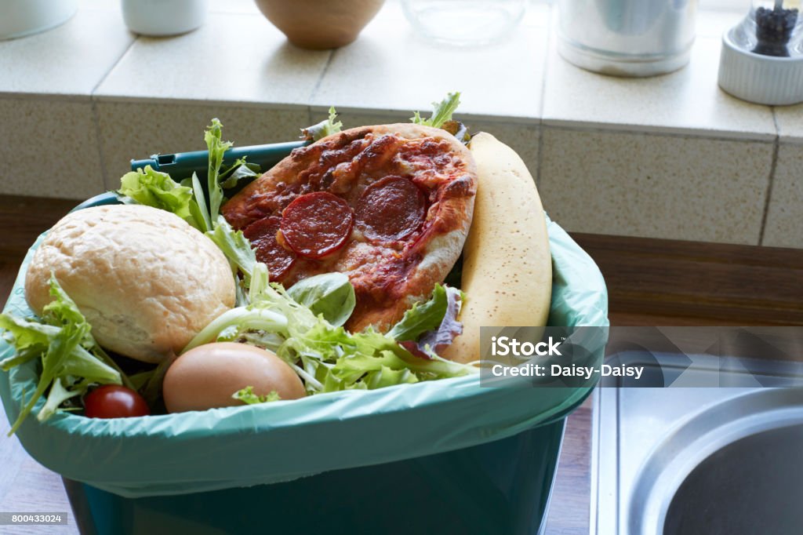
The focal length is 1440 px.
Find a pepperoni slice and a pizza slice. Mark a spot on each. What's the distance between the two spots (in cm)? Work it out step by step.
Pepperoni slice: at (316, 224), depth ≈ 69.4 cm
Pizza slice: at (364, 214), depth ≈ 69.5 cm
Offset across the image ≈ 2.3 cm
Depth offset = 69.5 - 69.4 = 0.1 cm
Distance = √(offset across the image² + depth offset²) = √(2.3² + 0.1²) = 2.3 cm
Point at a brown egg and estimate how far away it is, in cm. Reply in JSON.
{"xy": [227, 376], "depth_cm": 59.8}
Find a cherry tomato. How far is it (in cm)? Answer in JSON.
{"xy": [114, 402], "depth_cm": 59.6}
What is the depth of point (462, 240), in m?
0.669
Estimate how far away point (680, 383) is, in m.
0.778
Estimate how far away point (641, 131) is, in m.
0.920
